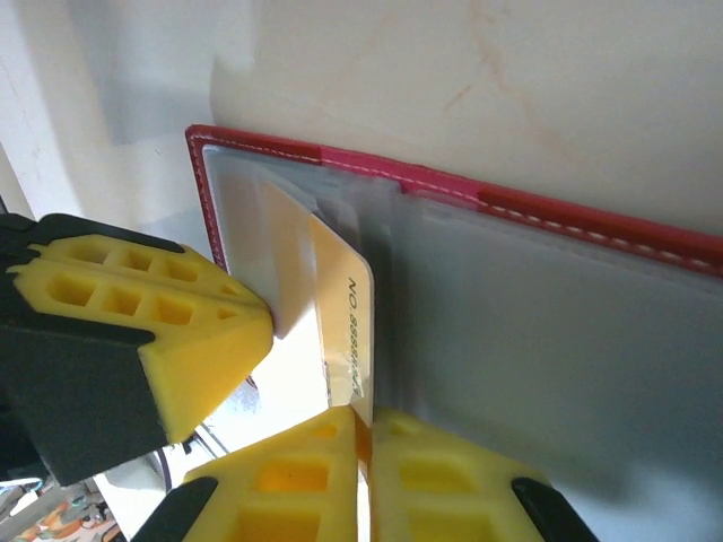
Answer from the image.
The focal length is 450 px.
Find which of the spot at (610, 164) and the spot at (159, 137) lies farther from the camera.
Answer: The spot at (159, 137).
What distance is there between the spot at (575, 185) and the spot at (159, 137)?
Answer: 15.7 cm.
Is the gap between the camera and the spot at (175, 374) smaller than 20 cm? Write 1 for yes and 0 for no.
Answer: 1
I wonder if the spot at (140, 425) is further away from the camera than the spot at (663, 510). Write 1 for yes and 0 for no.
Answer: 1
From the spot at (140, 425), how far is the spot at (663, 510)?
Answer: 11.2 cm.
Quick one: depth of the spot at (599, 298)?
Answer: 6.5 cm.
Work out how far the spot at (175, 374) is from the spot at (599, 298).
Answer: 9.3 cm.
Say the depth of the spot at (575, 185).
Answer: 6.5 cm.
